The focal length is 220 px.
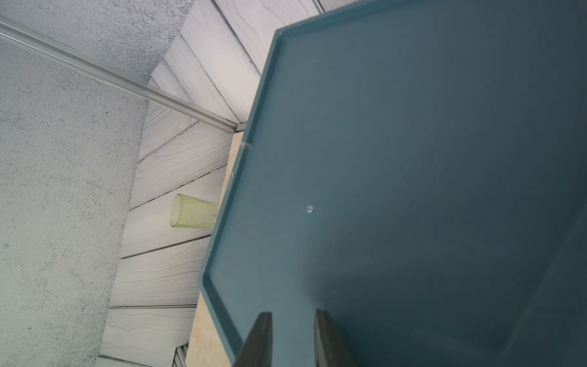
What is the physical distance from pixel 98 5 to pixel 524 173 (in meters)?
0.610

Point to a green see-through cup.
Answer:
[193,211]

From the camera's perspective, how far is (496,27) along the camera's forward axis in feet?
0.242

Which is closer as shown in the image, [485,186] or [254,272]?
[485,186]

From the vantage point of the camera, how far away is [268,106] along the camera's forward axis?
0.584 feet

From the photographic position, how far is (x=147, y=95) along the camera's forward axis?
22.21 inches

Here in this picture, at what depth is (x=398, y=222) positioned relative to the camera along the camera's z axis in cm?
8.9

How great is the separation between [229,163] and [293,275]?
23.56 inches

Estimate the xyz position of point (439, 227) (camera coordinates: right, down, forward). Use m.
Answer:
(0.053, 0.015, 0.078)

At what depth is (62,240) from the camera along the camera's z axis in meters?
0.572

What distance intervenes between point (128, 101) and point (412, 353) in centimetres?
81.3

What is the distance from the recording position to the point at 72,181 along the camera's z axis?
0.576m

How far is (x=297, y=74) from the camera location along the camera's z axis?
0.159 m

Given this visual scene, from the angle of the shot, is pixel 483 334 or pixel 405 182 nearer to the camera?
pixel 483 334

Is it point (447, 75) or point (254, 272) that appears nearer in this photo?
point (447, 75)

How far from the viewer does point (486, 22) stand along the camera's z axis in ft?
0.251

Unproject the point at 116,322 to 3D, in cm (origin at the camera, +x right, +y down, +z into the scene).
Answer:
(-52.8, 38.6, 64.2)

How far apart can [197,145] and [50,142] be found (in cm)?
33.2
